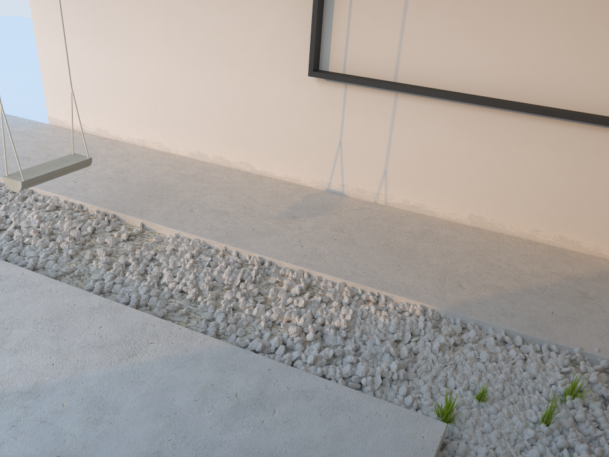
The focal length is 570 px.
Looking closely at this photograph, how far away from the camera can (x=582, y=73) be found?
309 centimetres

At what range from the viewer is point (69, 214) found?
346 cm

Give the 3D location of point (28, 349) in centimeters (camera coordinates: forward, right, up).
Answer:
(215, -105, -46)

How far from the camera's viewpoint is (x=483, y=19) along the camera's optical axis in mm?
3217

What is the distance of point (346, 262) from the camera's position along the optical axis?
10.1 feet

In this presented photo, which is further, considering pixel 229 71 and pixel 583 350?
pixel 229 71

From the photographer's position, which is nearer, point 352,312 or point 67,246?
point 352,312

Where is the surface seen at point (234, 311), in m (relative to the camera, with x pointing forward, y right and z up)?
(2.69, -0.33, -0.39)

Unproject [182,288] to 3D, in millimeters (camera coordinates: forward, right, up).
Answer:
(2799, -599, -293)

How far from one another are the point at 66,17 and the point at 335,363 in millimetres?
3598

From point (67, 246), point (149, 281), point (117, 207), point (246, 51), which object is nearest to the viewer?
point (149, 281)

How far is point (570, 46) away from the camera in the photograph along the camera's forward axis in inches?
121

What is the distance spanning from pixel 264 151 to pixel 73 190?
4.27ft

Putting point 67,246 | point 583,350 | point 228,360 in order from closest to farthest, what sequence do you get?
point 228,360 < point 583,350 < point 67,246

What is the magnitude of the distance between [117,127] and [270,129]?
1.40 m

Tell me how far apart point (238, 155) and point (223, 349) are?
2.27 metres

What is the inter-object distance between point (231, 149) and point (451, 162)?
160 cm

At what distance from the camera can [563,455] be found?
1932 millimetres

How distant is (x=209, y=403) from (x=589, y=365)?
5.47 feet

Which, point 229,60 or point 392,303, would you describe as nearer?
point 392,303

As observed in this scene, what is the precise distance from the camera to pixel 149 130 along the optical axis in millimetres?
4550

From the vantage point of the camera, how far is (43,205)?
11.8 ft

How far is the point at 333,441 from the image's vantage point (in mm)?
1820
